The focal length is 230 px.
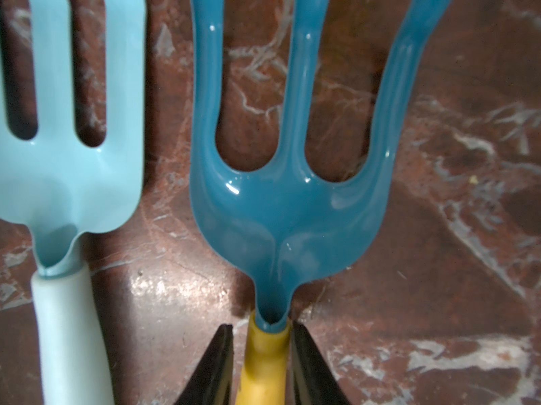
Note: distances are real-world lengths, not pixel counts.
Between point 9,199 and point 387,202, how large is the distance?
147mm

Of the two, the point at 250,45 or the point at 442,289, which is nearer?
the point at 250,45

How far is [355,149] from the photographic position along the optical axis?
8.6 centimetres

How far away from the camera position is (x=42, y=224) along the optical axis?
8.5cm

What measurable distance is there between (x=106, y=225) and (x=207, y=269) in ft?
0.140

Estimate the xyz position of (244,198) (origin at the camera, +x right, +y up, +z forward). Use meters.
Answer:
(-0.010, 0.001, 0.087)

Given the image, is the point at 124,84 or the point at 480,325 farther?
the point at 480,325

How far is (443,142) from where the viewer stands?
8.5 centimetres

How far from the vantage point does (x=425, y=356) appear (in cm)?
10.8

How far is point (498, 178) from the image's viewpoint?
0.088 meters

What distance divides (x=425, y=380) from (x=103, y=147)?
0.170 metres

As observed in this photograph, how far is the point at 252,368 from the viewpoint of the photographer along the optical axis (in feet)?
0.301

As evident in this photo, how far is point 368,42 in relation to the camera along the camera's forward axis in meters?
0.077

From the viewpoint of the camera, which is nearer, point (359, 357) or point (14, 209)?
point (14, 209)

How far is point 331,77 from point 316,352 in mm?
87

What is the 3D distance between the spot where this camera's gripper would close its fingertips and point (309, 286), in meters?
0.027

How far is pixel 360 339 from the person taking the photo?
10.7cm

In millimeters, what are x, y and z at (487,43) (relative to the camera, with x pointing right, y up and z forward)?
(70, 48, 77)

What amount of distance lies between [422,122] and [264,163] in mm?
58

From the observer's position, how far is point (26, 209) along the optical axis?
0.276 ft

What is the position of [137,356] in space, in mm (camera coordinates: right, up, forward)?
(-68, -74, 112)

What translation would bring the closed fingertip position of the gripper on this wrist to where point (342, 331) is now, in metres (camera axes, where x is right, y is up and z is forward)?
(0.037, -0.004, 0.011)

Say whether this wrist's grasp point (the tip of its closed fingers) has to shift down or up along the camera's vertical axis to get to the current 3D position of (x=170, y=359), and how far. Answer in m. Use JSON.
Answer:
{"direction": "down", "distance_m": 0.023}

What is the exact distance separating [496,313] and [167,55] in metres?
0.163

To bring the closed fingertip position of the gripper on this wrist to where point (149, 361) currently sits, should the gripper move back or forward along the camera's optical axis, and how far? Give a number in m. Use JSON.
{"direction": "forward", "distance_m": 0.018}
